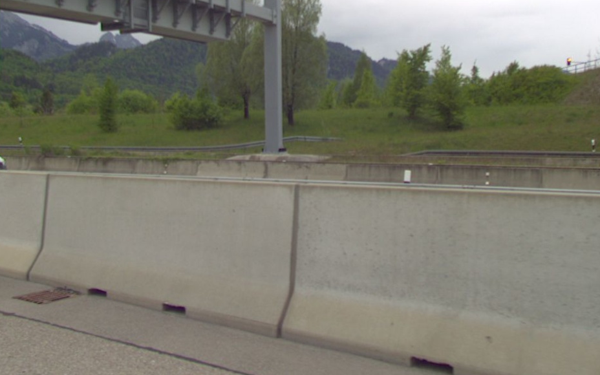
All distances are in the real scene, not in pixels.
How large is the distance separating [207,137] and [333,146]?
14.7 m

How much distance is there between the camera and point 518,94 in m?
62.1

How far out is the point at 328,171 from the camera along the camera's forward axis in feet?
83.1

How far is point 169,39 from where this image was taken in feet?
76.2

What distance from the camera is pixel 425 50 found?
5560 centimetres

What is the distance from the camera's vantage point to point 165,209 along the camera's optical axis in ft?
19.7

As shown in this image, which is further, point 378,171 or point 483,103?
point 483,103

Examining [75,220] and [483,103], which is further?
[483,103]

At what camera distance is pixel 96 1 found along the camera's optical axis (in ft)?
58.6

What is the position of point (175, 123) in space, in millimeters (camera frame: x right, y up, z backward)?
(-11972, 5958, -61015)

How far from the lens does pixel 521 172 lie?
22247mm

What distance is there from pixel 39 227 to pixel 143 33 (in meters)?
14.3

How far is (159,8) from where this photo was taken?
20.4 m

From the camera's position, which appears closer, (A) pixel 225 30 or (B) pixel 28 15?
(B) pixel 28 15

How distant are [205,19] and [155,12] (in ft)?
10.2

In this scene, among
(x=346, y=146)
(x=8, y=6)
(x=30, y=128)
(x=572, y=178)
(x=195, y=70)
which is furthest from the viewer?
(x=30, y=128)

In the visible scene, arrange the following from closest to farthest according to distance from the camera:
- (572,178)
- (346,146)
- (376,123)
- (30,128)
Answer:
(572,178) → (346,146) → (376,123) → (30,128)

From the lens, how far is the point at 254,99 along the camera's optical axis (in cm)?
5999

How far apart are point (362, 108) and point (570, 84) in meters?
20.4

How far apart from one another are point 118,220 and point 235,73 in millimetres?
54435

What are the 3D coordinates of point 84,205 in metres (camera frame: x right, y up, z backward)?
(-2.25, -0.19, -6.67)

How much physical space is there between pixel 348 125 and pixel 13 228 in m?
51.4

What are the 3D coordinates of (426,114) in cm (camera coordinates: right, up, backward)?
(1158, 657, -5954)
